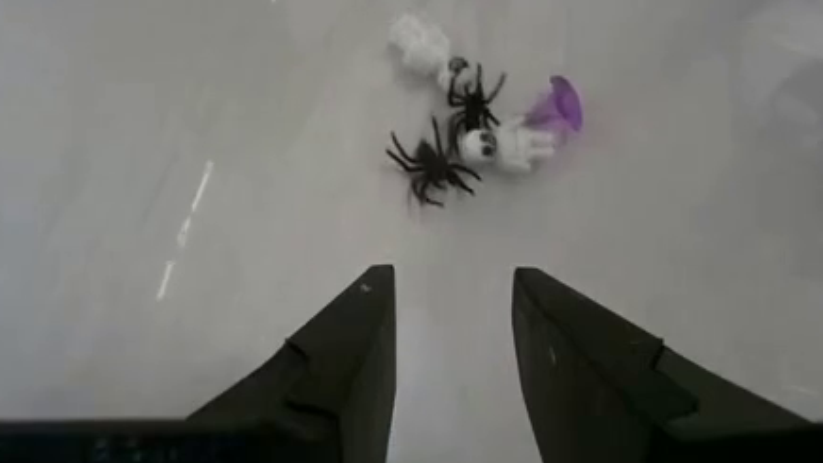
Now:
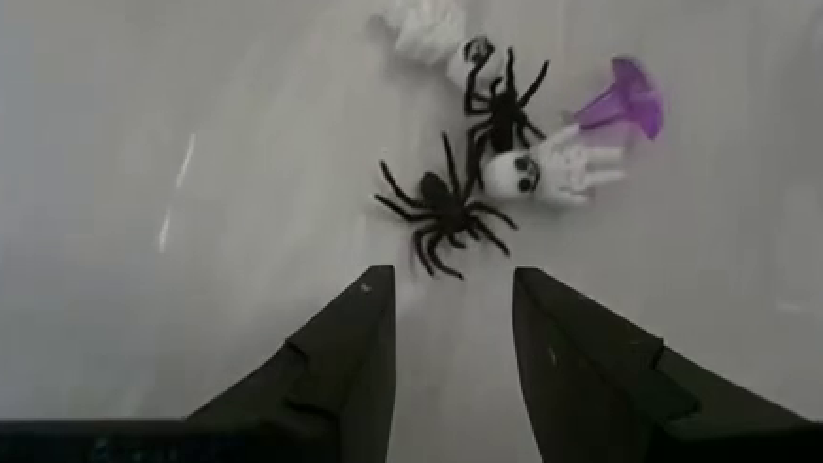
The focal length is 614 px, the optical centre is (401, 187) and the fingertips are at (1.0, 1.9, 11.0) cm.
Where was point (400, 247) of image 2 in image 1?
[402, 191]
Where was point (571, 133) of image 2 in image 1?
[519, 121]
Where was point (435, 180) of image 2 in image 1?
[426, 147]
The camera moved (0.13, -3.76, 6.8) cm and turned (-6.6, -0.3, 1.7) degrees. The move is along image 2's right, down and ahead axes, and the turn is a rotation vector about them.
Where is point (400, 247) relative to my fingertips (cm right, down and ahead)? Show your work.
Same point in image 1: (402, 191)
Lens distortion: small
With the camera's turn undone = (402, 191) rotated by (6.6, 0.3, -1.7) degrees = (404, 120)
Disparity in y = 120 - 247 = -127 px
Pixels from centre = 120 - 187 = -67 px
Depth = (focal length * move down - pixels from centre * move ahead) / disparity = (614 * (-3.76) - (-67) * 6.8) / (-127) = (-2308.64 - (-455.6)) / (-127) = -1853.04 / (-127) = 14.6 cm
Right of the camera = (x - centre x) * depth / focal length = (400 - 401) * 14.6 / 614 = 0.0 cm
Down from the camera = (y - centre y) * depth / focal length = (247 - 187) * 14.6 / 614 = 1.4 cm
Offset = (right, down, depth) - fingertips = (0.0, 1.4, 14.6) - (1.0, 1.9, 11.0) = (-1.0, -0.5, 3.6) cm
Between the fingers? no
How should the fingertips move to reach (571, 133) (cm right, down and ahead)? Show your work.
Same point in image 1: (519, 121)
Lens distortion: small
With the camera's turn undone = (519, 121) rotated by (6.6, 0.3, -1.7) degrees = (522, 45)
Disparity in y = 45 - 133 = -88 px
Pixels from centre = 45 - 187 = -142 px
Depth = (focal length * move down - pixels from centre * move ahead) / disparity = (614 * (-3.76) - (-142) * 6.8) / (-88) = (-2308.64 - (-965.6)) / (-88) = -1343.04 / (-88) = 15.3 cm
Right of the camera = (x - centre x) * depth / focal length = (571 - 401) * 15.3 / 614 = 4.2 cm
Down from the camera = (y - centre y) * depth / focal length = (133 - 187) * 15.3 / 614 = -1.3 cm
Offset = (right, down, depth) - fingertips = (4.2, -1.3, 15.3) - (1.0, 1.9, 11.0) = (3.2, -3.2, 4.3) cm
Between the fingers? no
